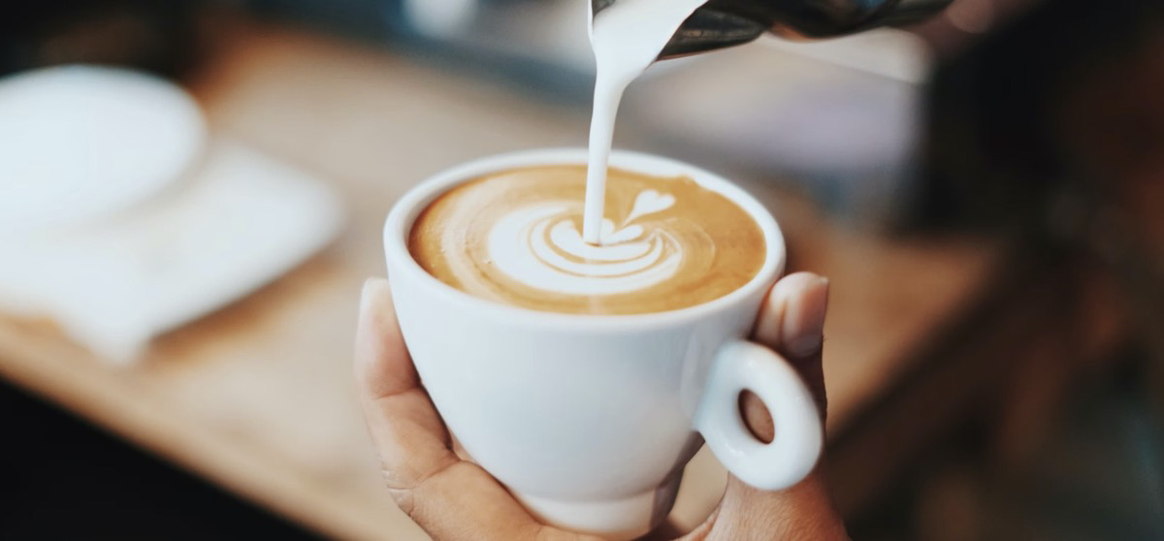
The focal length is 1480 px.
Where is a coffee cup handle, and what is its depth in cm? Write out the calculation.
Position in the image: (779, 403)
Endpoints: (727, 344), (791, 485)
Span in the image = √((791 - 727)² + (485 - 344)²) = 155 px
Physical span ≈ 3.3 cm
Depth = focal length × physical span / span in the image = 1480 × 3.3 / 155 = 31.5 cm
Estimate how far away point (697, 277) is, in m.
0.339
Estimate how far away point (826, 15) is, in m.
0.332
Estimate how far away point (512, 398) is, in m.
0.321
